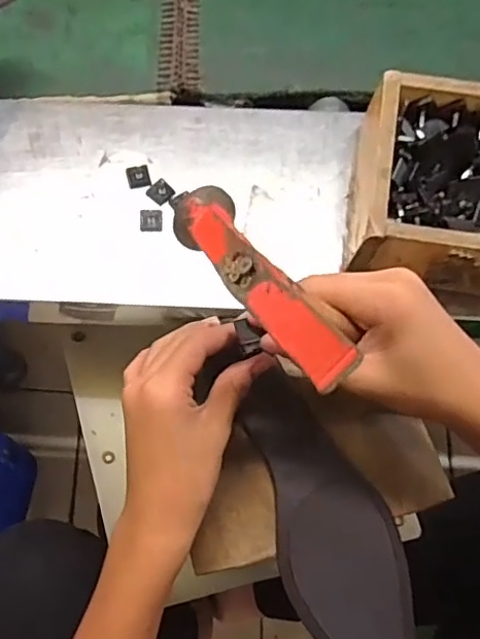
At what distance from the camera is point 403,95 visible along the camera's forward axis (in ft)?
1.661

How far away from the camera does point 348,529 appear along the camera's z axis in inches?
15.39

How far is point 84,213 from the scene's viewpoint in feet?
1.611

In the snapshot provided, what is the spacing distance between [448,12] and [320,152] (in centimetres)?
21.9

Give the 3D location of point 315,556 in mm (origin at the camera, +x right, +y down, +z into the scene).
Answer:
(49, 159, 381)

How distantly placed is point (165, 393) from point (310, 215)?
24.7 centimetres

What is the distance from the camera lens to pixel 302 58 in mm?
621

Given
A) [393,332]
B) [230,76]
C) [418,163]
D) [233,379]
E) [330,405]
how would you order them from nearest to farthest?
[393,332] → [233,379] → [330,405] → [418,163] → [230,76]

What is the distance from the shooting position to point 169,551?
1.074ft

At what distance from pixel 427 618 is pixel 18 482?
0.752m

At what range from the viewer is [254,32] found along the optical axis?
0.631 metres

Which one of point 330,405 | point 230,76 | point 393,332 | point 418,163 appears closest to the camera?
point 393,332

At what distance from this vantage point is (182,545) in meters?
0.331

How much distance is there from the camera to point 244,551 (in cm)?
37.4

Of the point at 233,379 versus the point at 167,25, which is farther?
the point at 167,25

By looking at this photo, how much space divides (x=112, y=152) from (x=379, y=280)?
0.285 m

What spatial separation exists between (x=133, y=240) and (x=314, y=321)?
26.6cm

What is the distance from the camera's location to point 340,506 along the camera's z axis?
39.4cm

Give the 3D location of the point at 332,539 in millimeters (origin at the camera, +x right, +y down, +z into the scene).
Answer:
(60, 149, 387)

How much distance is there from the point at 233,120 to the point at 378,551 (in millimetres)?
381

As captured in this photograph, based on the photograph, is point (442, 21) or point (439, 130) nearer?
point (439, 130)

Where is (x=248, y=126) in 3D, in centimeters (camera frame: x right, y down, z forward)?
(0.3, -16.9, 54.9)

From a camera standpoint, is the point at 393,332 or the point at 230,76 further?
the point at 230,76
